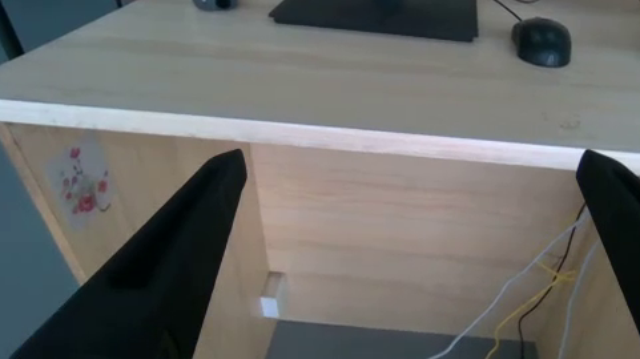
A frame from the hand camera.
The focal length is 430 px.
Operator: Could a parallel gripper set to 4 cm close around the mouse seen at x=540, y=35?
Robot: no
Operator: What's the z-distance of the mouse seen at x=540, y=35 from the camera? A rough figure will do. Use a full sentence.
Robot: From the lens, the mouse seen at x=540, y=35 is about 41 cm away.
